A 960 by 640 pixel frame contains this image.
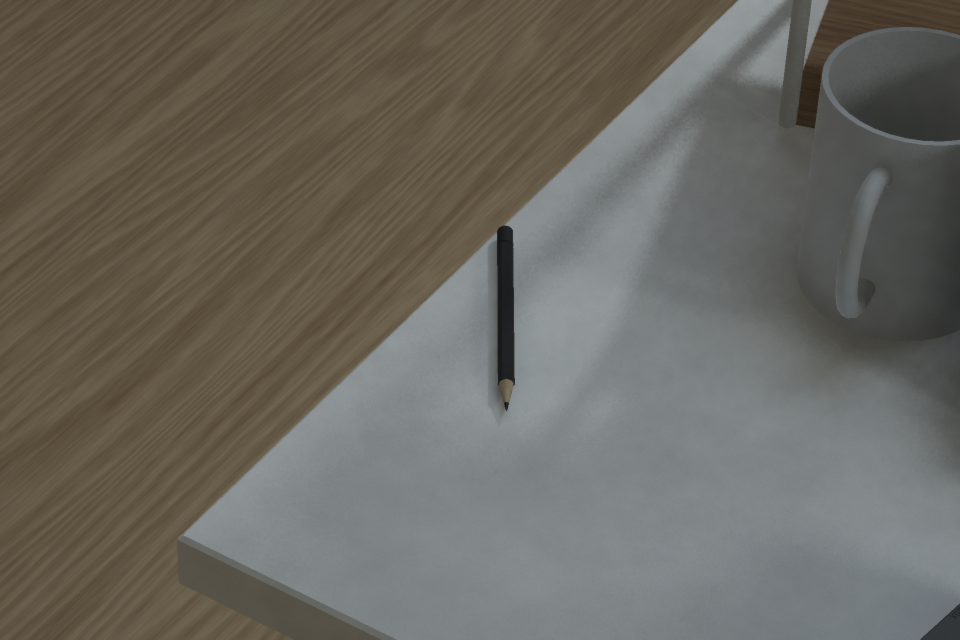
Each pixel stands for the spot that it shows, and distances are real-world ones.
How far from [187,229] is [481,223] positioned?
0.261 metres

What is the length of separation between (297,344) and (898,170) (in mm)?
1287

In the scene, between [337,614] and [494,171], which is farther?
[494,171]

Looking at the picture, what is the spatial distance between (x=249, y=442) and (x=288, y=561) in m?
1.211

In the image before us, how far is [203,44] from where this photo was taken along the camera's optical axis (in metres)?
2.934

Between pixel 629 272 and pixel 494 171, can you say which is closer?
pixel 629 272

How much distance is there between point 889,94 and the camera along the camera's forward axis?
144.2 cm

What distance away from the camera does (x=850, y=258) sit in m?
1.357

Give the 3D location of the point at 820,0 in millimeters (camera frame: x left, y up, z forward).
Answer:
(-182, 171, 1639)

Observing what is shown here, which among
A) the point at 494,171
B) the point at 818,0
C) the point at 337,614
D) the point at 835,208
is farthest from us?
the point at 494,171

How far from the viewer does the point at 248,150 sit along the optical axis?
2.808m

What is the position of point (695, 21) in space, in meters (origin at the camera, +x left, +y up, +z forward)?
(-0.210, 0.292, 2.994)

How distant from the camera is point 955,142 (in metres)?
1.354

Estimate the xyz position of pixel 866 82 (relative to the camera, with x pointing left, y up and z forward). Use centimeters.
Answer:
(-18.1, 11.1, 143.3)

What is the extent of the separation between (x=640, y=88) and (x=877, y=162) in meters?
1.546

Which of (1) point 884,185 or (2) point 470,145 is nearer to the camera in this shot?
(1) point 884,185

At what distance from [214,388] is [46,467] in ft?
0.538

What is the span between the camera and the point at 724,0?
9.919 ft

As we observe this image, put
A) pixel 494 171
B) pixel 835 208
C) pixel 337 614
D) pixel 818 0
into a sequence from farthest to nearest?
pixel 494 171 → pixel 818 0 → pixel 835 208 → pixel 337 614

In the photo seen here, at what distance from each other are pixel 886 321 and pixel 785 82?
170mm

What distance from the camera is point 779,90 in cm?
157.5

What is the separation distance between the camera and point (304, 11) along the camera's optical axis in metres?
2.983

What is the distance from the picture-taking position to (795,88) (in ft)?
5.033
